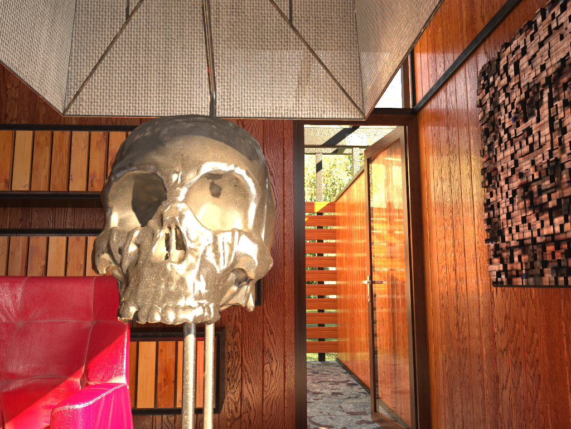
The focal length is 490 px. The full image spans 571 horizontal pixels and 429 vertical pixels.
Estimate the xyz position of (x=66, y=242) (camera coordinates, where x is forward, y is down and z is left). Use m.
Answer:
(2.47, 0.14, 1.09)

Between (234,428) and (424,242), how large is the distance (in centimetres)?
147

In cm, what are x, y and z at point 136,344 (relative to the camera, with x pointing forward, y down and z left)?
(241, 63, 73)

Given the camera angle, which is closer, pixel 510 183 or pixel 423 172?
pixel 510 183

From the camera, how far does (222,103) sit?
0.52 metres

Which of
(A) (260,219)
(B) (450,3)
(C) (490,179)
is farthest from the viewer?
(B) (450,3)

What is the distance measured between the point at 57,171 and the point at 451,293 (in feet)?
6.78

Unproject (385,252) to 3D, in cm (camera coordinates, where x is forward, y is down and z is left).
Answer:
(328, 25, -66)

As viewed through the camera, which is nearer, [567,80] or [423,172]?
[567,80]

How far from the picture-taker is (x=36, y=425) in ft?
5.41

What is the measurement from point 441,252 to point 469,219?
38 centimetres

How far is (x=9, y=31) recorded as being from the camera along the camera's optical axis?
393 millimetres

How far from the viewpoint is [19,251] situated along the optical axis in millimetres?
2441

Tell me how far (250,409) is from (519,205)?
1791 millimetres

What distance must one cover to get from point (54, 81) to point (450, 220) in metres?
2.23

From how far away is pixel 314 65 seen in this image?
524 millimetres

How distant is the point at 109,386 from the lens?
1.32 meters

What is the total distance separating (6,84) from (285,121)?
64.6 inches

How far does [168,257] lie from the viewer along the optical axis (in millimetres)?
279

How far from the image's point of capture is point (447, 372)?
2.48 m

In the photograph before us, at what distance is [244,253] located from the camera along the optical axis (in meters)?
0.30

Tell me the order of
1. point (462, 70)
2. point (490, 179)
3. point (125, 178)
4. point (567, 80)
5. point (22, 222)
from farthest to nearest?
1. point (22, 222)
2. point (462, 70)
3. point (490, 179)
4. point (567, 80)
5. point (125, 178)

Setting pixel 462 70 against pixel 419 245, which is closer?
pixel 462 70
